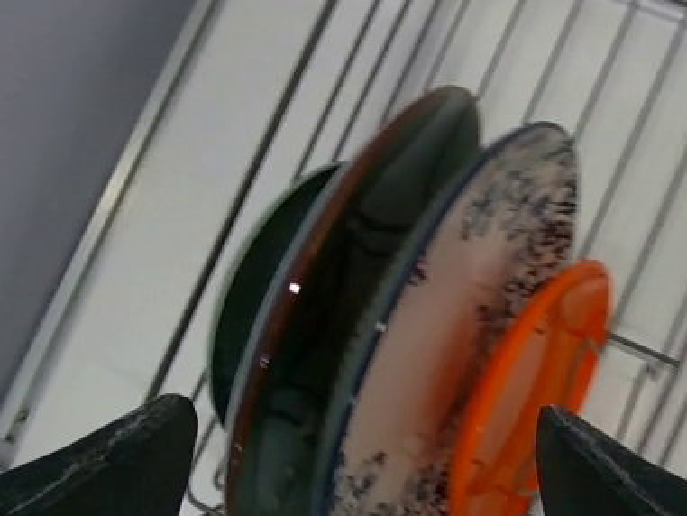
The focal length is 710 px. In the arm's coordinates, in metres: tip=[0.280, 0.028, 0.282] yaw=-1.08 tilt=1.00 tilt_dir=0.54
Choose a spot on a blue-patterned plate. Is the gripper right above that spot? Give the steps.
Blue-patterned plate: at (491, 240)
Where the gripper would land: (408, 421)
Offset right in the picture ≈ 0.036 m
Offset up in the picture ≈ 0.077 m
Picture right, in the arm's axes = (cos(yaw), sin(yaw)) = (cos(-1.08), sin(-1.08)) = (0.471, -0.882)
Picture up, in the arm's axes = (-sin(yaw), cos(yaw)) = (0.882, 0.471)
Move = offset right * picture right + offset up * picture up = 0.036 * (0.471, -0.882) + 0.077 * (0.882, 0.471) = (0.085, 0.005) m
Target = tip + move = (0.280, 0.028) + (0.085, 0.005) = (0.365, 0.033) m
Length of the move = sqrt(0.085^2 + 0.005^2) = 0.085 m
Lined up (within 0.02 m)? 0.085 >= 0.02, so no
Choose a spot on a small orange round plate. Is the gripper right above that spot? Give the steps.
Small orange round plate: at (543, 363)
Where the gripper would land: (408, 421)
Offset right in the picture ≈ 0.057 m
Offset up in the picture ≈ 0.025 m
Picture right, in the arm's axes = (cos(yaw), sin(yaw)) = (cos(-1.08), sin(-1.08)) = (0.471, -0.882)
Picture up, in the arm's axes = (-sin(yaw), cos(yaw)) = (0.882, 0.471)
Move = offset right * picture right + offset up * picture up = 0.057 * (0.471, -0.882) + 0.025 * (0.882, 0.471) = (0.049, -0.038) m
Target = tip + move = (0.280, 0.028) + (0.049, -0.038) = (0.329, -0.010) m
Length of the move = sqrt(0.049^2 + (-0.038)^2) = 0.062 m
Lined up (within 0.02 m)? 0.062 >= 0.02, so no
